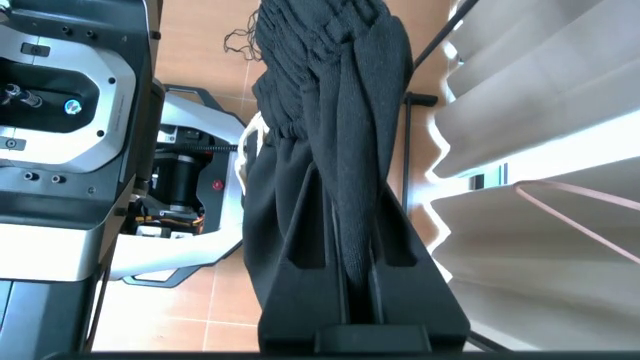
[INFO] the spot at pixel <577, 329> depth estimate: 63.3 centimetres
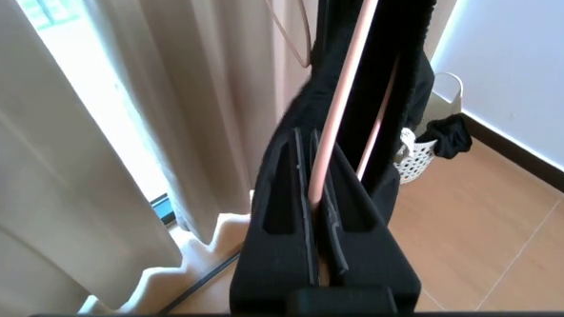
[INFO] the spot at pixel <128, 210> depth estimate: 83.7 centimetres
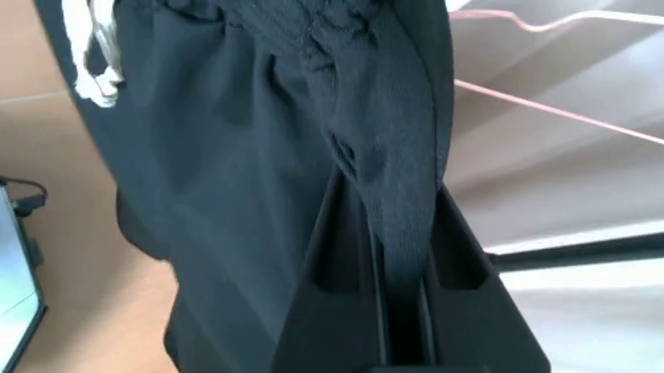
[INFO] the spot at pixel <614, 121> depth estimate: 52.8 centimetres
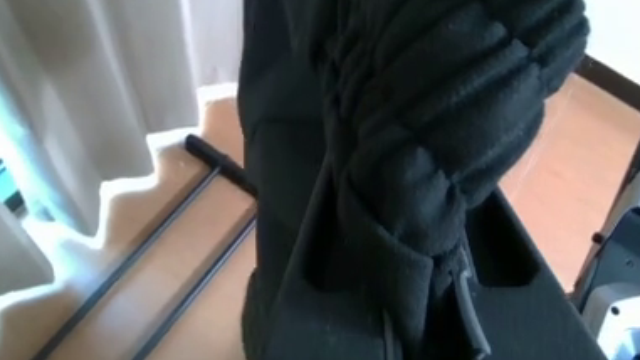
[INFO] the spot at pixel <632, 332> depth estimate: 44.6 centimetres
